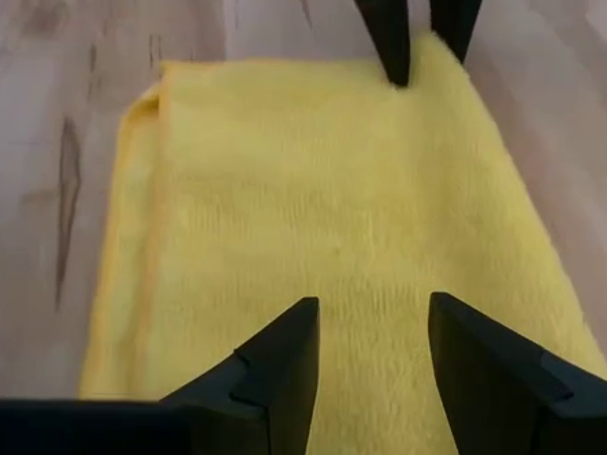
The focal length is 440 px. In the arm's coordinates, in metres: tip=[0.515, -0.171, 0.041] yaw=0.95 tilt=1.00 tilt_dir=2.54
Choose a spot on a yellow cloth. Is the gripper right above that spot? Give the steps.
Yellow cloth: pixel (334, 223)
Spot straight below the gripper: (372, 368)
Error right in the picture ≈ -0.012 m
Error up in the picture ≈ 0.053 m
Picture right, in the arm's axes = (cos(yaw), sin(yaw)) = (cos(0.95), sin(0.95)) = (0.582, 0.813)
Picture up, in the arm's axes = (-sin(yaw), cos(yaw)) = (-0.813, 0.582)
Move = error right · picture right + error up · picture up = -0.012 · (0.582, 0.813) + 0.053 · (-0.813, 0.582) = (-0.050, 0.021) m
Goal = tip + move = (0.515, -0.171) + (-0.050, 0.021) = (0.465, -0.150) m
Distance to move = √((-0.050)² + 0.021²) = 0.054 m
Lined up (within 0.02 m)? 0.054 ≥ 0.02, so no
